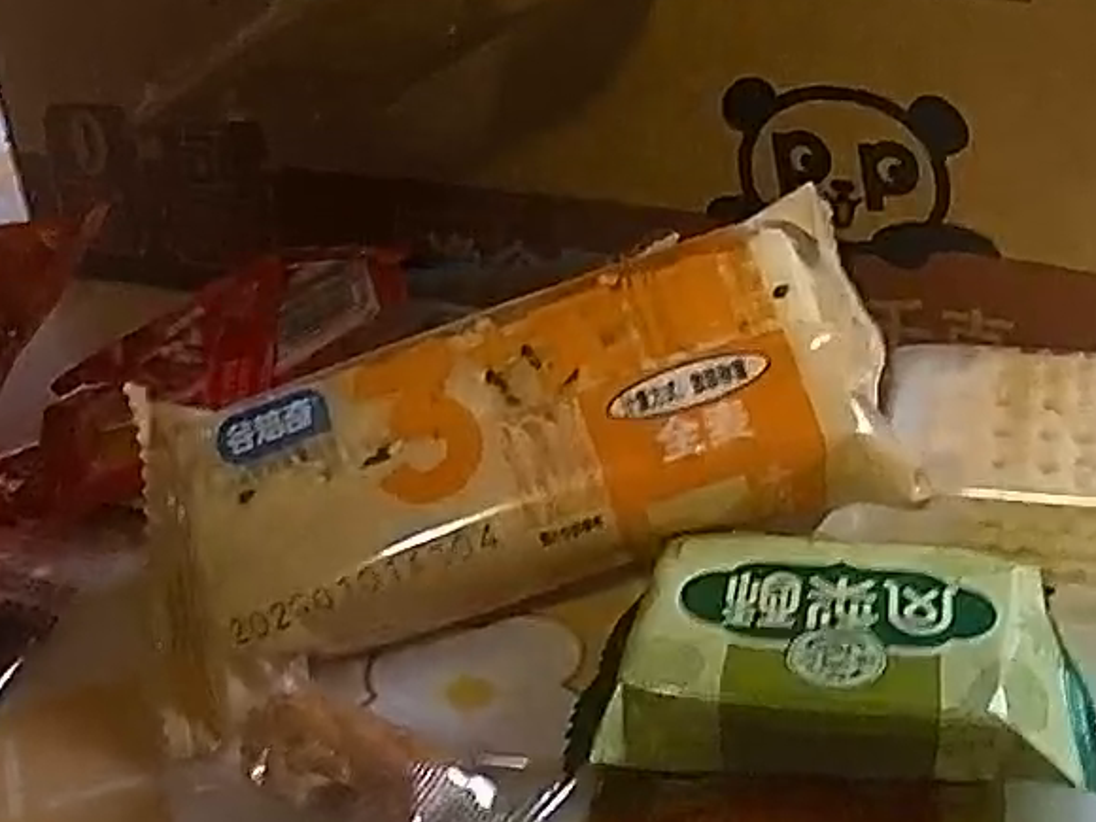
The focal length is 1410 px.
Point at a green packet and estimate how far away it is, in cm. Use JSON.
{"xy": [760, 649], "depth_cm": 20.0}
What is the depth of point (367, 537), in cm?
20.6
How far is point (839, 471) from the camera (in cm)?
21.6
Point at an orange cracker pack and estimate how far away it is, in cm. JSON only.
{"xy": [518, 452], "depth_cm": 20.9}
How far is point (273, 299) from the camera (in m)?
0.275
